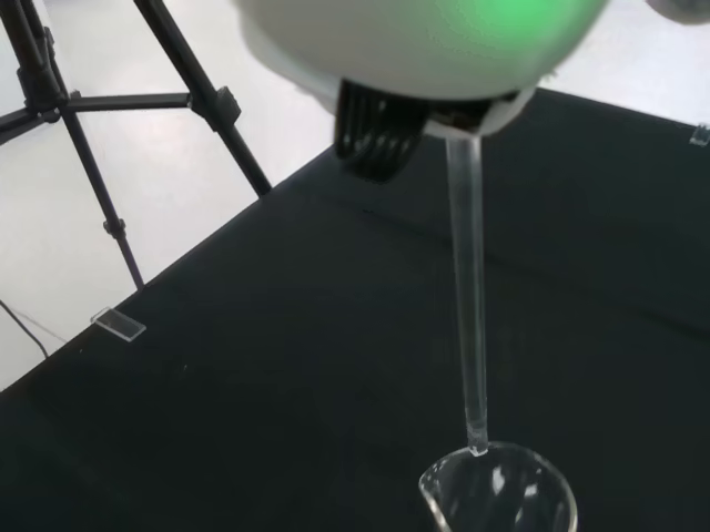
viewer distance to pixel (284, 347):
20.9 inches
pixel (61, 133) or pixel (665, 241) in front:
pixel (665, 241)
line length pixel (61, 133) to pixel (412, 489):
78.3 inches
